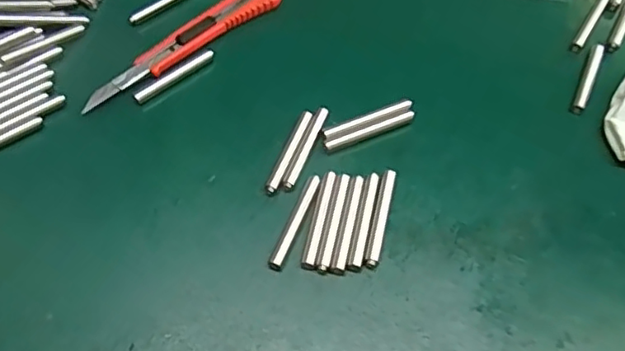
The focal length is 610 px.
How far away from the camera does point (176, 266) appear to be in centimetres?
32.4

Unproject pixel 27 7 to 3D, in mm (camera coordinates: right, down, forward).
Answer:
(-196, -116, 420)

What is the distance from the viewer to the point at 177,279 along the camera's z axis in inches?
12.59

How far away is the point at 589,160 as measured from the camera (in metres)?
0.36

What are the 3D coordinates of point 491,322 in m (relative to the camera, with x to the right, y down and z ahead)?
(0.089, 0.073, 0.302)

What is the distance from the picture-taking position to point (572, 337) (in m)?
0.30

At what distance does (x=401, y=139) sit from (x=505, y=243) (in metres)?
0.09

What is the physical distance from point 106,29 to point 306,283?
23.3 centimetres

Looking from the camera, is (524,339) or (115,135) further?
(115,135)

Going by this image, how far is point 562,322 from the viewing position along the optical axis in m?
0.30

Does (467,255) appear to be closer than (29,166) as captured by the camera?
Yes

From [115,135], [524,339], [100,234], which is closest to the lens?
[524,339]

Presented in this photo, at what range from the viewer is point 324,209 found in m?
0.33

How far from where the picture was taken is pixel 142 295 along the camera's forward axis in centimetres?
31.5

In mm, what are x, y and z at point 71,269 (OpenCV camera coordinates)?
(-128, 50, 325)

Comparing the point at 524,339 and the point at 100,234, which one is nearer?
the point at 524,339

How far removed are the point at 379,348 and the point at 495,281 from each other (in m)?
0.07

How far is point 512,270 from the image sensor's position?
317 mm

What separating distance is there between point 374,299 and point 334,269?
0.084ft

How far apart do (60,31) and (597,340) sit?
374mm

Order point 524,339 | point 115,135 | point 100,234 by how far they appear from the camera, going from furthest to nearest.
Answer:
point 115,135 → point 100,234 → point 524,339

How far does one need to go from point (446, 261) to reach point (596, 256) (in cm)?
8.0

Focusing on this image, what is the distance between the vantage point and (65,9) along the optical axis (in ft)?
1.40
